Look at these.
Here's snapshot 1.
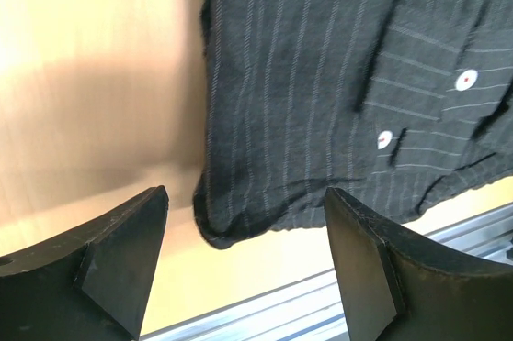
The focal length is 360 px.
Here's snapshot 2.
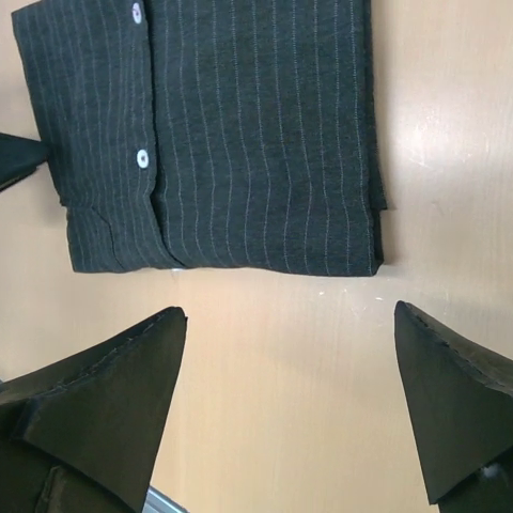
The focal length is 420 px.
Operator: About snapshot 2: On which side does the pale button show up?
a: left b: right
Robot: a
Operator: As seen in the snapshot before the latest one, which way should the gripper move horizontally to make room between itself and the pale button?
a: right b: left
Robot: b
